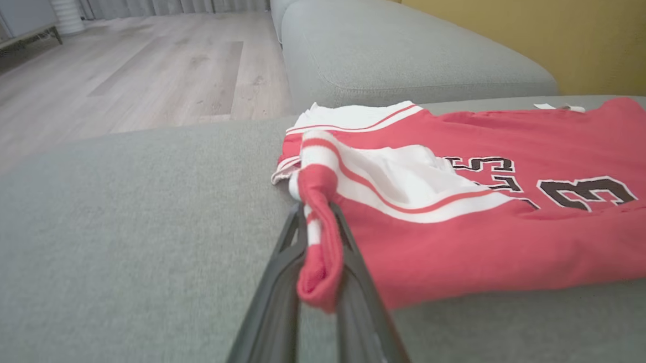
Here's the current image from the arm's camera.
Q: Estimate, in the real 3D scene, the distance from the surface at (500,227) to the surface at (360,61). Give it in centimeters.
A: 51.3 cm
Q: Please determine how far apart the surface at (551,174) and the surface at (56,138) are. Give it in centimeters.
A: 143.0 cm
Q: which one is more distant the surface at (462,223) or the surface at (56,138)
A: the surface at (56,138)
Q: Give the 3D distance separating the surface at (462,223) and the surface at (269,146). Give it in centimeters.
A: 19.7 cm
